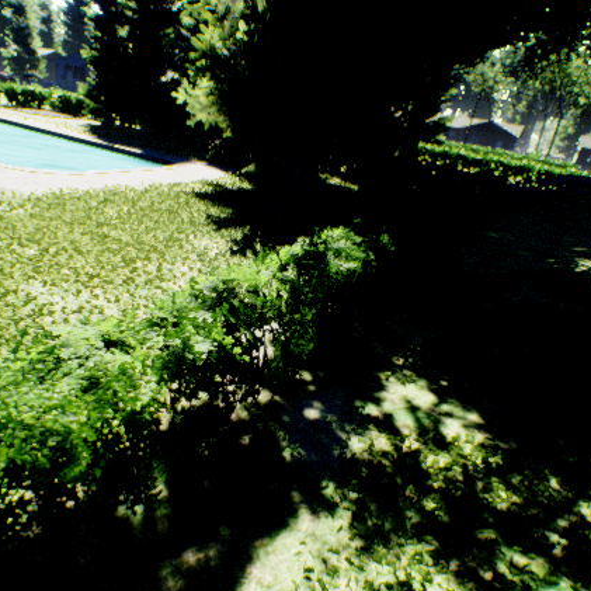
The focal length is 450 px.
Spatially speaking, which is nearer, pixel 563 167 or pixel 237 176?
pixel 237 176

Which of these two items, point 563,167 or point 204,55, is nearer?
point 204,55

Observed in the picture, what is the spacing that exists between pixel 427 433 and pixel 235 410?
8.87 feet

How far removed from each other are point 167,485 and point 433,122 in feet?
255

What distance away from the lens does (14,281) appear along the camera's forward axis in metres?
8.58

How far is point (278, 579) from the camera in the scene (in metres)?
3.89

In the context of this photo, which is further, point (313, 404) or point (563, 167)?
point (563, 167)

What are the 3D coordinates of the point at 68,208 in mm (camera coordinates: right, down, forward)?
(-7143, -2691, 13794)

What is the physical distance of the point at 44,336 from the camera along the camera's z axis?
149 inches

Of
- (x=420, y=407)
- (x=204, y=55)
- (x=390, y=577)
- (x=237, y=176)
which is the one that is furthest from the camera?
(x=237, y=176)

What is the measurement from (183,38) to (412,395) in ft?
182

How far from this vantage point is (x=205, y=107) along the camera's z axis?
21.1 m

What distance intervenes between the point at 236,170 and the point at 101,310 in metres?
20.4

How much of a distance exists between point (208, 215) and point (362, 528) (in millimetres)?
12814

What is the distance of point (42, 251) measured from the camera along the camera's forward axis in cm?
1016

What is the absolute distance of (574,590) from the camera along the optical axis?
4.02 meters

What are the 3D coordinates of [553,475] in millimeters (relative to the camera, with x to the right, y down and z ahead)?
(3251, 2296, 5798)

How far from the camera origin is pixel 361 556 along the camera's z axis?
13.8ft

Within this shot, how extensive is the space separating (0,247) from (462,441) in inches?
407

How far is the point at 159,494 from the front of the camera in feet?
13.7

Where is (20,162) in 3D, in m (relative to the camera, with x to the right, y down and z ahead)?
(-20.20, -9.69, 32.23)

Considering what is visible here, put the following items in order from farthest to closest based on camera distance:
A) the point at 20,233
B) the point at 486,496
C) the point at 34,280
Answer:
the point at 20,233 → the point at 34,280 → the point at 486,496

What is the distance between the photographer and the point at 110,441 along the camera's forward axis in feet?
11.9
